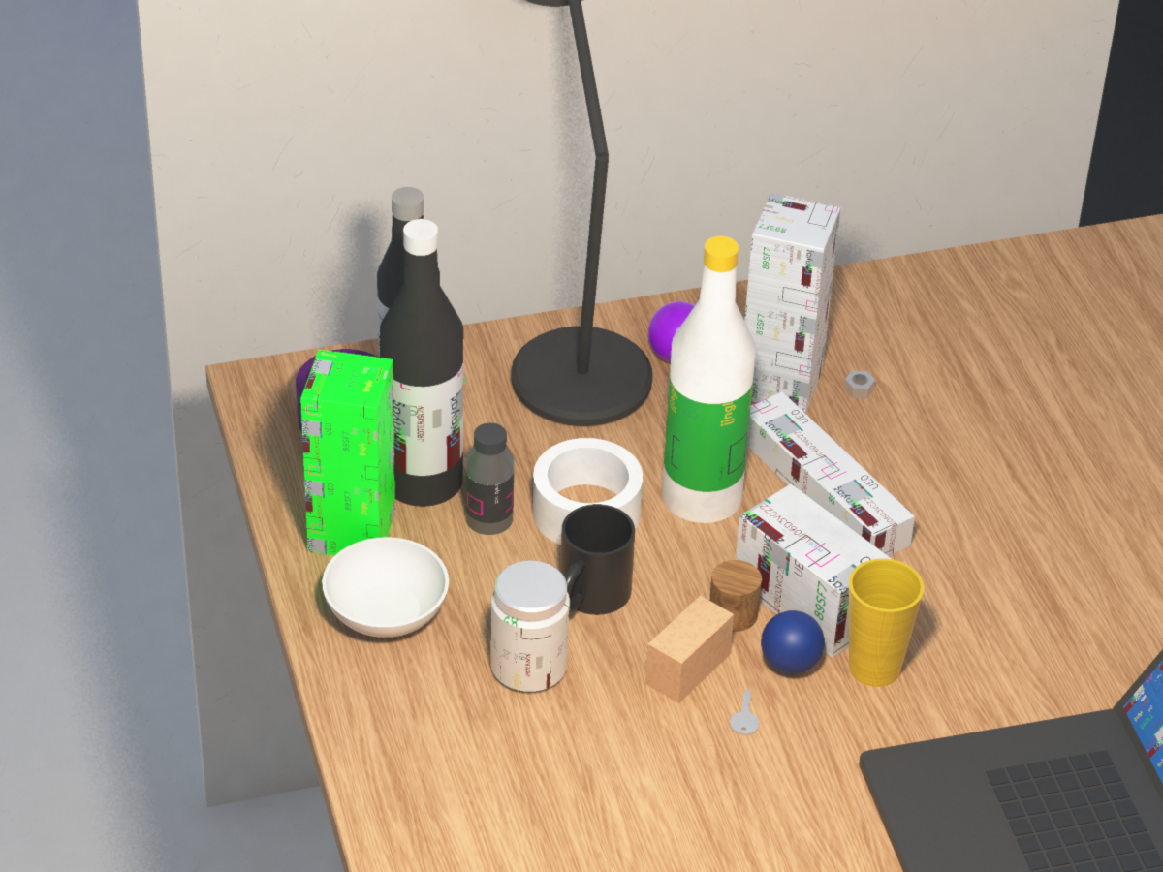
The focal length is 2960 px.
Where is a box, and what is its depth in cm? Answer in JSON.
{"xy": [803, 560], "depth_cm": 261.7}
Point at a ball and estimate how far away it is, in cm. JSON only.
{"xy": [793, 642], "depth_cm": 259.2}
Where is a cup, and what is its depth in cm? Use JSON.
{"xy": [881, 618], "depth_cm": 255.1}
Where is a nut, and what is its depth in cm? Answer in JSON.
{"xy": [859, 384], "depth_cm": 292.1}
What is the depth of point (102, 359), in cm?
429.9
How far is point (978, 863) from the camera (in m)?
2.46
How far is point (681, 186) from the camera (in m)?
3.22
